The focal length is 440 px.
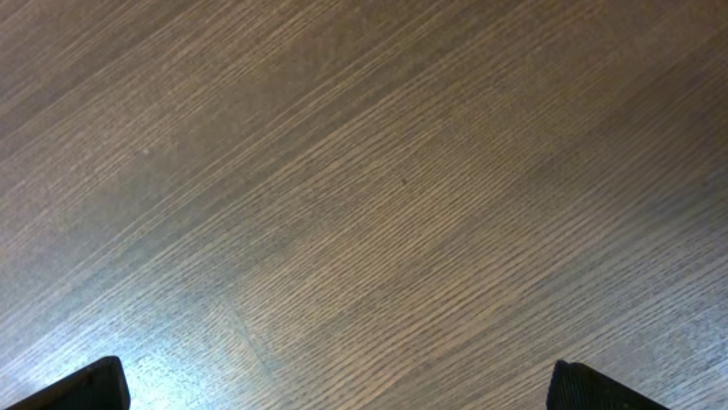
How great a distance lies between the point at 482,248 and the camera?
25.0 cm

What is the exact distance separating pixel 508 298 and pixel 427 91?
0.126 meters

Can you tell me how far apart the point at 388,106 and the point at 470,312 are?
127 millimetres

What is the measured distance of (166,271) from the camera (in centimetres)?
27.0

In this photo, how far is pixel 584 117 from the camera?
24.9 cm

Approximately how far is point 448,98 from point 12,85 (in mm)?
290

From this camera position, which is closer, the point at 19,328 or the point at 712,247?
the point at 712,247

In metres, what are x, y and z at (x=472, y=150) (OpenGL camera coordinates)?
(0.062, 0.031, -0.255)

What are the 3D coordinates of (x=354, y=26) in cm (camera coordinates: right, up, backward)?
(-0.6, 10.7, -26.8)

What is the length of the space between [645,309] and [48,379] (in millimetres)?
362

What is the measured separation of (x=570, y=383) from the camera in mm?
88

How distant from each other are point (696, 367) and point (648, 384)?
26 mm

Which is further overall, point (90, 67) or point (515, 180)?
point (90, 67)

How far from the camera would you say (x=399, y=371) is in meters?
0.251

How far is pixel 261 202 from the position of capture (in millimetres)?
267

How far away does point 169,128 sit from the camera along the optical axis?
0.277m

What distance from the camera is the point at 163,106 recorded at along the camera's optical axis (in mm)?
279

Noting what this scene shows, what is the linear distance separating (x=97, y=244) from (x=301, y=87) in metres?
0.165

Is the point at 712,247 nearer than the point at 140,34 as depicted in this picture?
Yes

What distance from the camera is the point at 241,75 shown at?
274 mm

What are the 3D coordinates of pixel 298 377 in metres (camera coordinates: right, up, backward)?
(-0.039, -0.102, -0.257)
